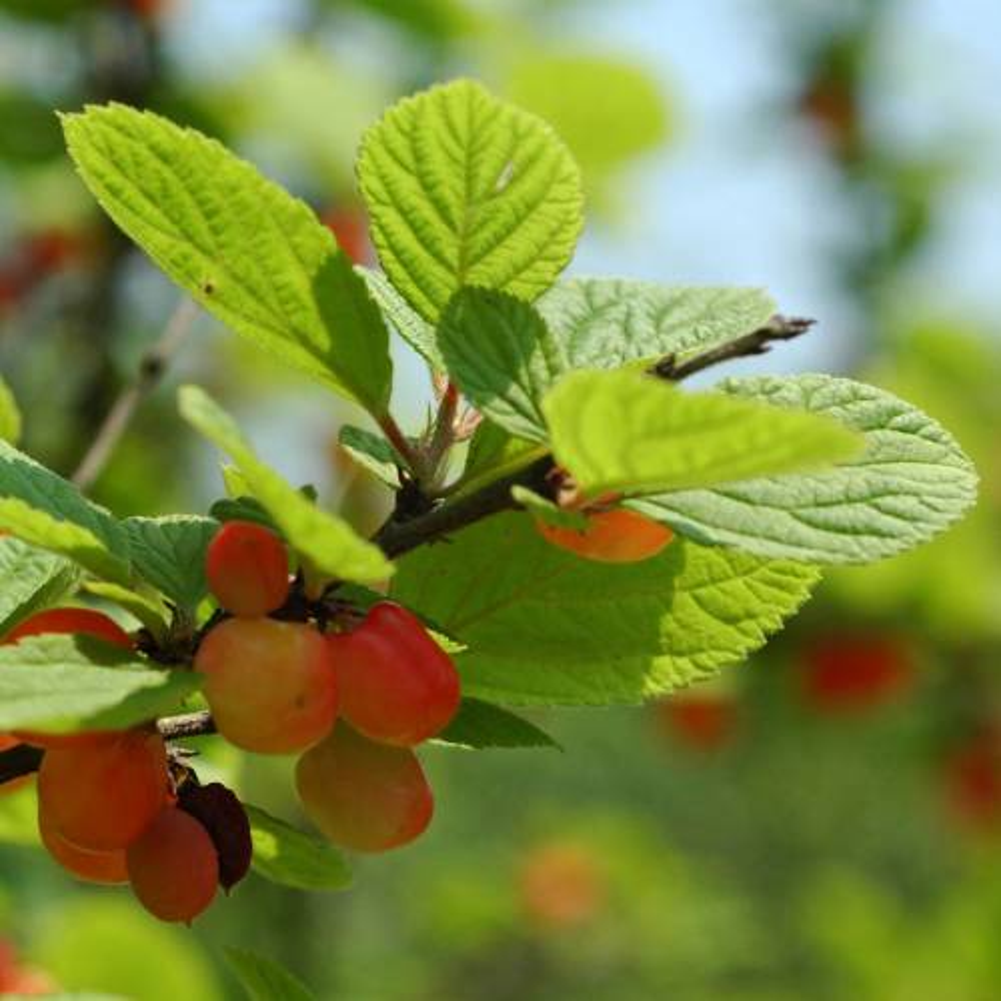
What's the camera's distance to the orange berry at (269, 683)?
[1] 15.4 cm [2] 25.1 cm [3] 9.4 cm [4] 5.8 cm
2
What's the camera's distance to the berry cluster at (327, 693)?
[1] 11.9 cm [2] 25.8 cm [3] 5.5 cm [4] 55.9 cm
2
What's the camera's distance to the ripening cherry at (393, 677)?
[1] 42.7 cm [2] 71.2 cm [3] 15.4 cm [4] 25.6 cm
4
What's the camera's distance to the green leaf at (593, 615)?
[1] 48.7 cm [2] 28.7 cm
2
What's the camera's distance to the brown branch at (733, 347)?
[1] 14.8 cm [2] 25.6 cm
2
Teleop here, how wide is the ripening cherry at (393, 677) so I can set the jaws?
1.1 cm
